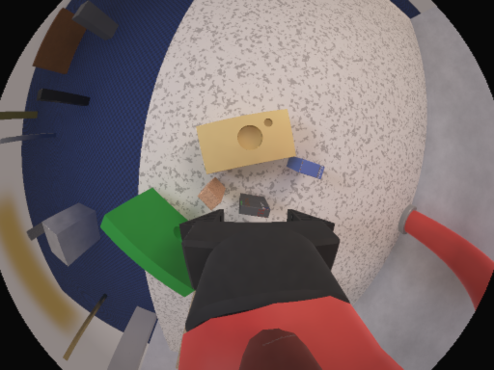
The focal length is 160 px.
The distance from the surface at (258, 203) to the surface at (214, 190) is 2.5 in.
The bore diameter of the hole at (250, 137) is 1.3 in.
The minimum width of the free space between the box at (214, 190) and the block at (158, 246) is 2.9 in.
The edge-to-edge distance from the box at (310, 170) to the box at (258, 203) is 2.4 in.
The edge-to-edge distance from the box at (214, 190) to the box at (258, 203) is 1.0 in.
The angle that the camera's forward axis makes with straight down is 14°.
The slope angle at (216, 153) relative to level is 0°.
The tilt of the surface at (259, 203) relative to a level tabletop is 89°.
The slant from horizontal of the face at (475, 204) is 90°.
